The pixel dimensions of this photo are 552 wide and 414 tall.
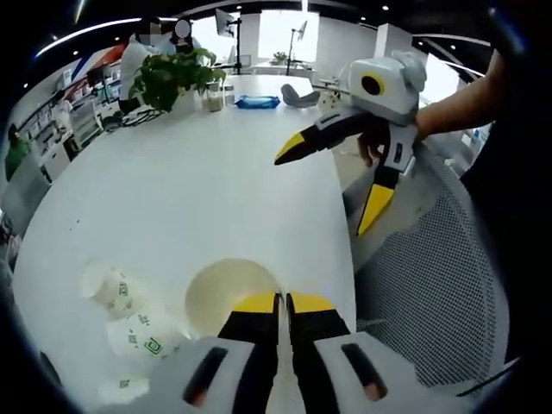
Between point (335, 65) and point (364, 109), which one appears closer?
point (364, 109)

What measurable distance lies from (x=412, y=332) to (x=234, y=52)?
2.52 meters

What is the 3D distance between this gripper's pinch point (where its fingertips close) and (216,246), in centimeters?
15.4

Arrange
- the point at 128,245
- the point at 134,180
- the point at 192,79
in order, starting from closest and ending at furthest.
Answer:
the point at 128,245, the point at 134,180, the point at 192,79

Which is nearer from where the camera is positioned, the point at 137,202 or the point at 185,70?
the point at 137,202

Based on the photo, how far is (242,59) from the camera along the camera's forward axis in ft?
11.28

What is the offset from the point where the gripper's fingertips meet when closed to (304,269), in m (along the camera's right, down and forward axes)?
(0.034, 0.035, 0.110)

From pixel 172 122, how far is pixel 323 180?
0.62m

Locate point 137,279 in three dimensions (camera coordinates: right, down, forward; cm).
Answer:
(-21.1, 10.8, 19.1)

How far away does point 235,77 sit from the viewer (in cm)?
136.2

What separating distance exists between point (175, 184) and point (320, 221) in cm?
29.2

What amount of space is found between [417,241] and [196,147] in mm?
522

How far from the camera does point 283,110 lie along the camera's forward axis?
64.5 cm

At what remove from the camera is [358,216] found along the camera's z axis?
31.6 centimetres

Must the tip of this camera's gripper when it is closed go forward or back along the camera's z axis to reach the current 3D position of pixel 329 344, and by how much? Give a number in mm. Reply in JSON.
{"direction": "back", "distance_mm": 74}

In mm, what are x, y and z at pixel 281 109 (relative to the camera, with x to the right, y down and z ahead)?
(4, -382, 655)

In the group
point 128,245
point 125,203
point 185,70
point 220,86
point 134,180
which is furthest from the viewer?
point 220,86

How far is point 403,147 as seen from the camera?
0.514 ft

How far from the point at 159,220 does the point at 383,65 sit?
0.39 metres

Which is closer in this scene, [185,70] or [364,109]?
[364,109]

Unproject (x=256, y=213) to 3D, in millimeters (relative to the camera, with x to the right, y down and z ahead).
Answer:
(-39, 12, 294)

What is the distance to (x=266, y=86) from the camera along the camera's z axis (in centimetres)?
100.0

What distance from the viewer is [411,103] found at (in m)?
0.13

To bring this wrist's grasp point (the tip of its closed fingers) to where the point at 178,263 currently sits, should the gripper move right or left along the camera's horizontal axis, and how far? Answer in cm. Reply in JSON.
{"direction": "left", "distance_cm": 14.2}

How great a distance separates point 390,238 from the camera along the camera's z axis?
0.840 ft

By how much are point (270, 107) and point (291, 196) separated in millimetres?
505

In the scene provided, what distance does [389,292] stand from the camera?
7.83 inches
